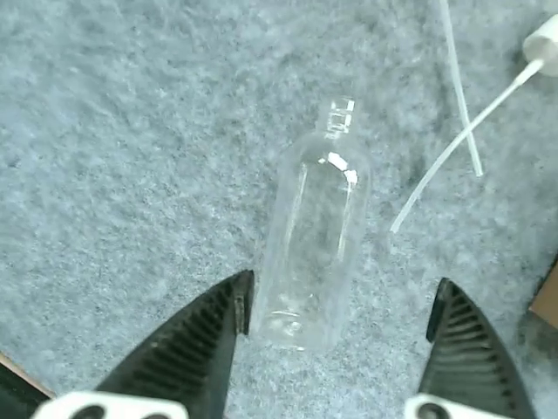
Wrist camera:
Operator: Looking at the picture, would you say the bottle is left or right of the cardboard box at pixel [545, 303]?
Robot: left
Operator: Estimate the width of the bottle: is it above 10 centimeters? Answer yes or no.
Robot: no
